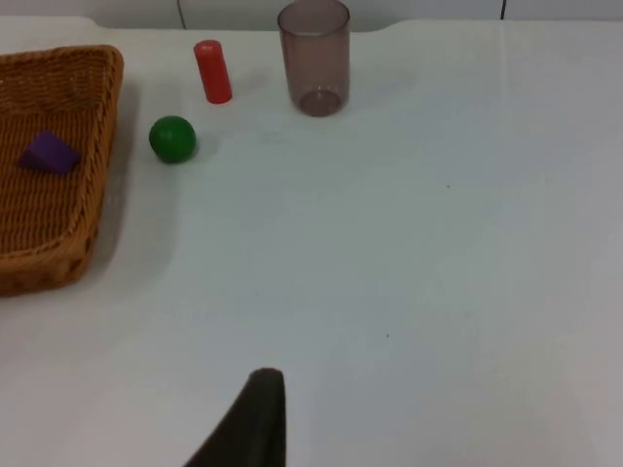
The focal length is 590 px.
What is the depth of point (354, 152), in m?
0.588
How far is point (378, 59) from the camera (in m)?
0.695
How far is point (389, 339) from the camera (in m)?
0.441
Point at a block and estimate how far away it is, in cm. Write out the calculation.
Location: (52, 155)
Edges: (41, 171), (63, 141)
Apparent span = sqrt((63 - 41)^2 + (171 - 141)^2) = 37 px
Physical span ≈ 3.5 cm
Depth = focal length * physical span / apparent span = 590 * 3.5 / 37 = 55.8 cm
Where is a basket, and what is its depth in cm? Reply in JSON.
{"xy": [102, 146], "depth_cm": 52.5}
